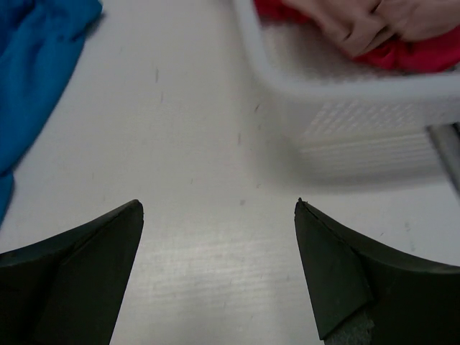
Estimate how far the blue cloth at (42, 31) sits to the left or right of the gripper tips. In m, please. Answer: 0.229m left
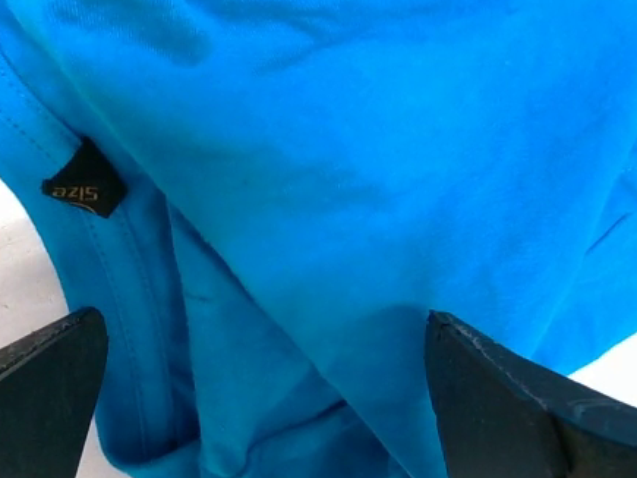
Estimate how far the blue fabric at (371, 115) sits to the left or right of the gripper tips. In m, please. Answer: 0.026m right
